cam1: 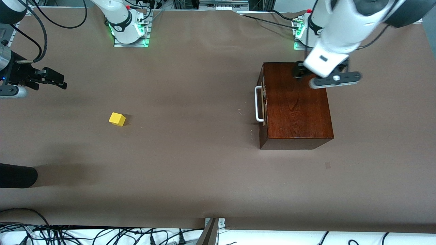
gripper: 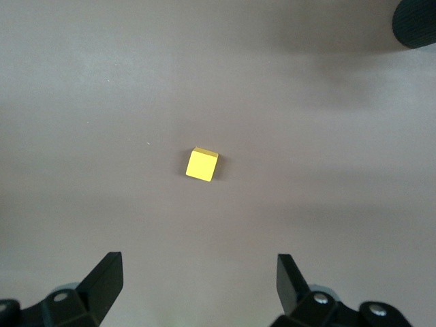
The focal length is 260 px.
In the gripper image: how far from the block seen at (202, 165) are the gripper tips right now 34.0 centimetres
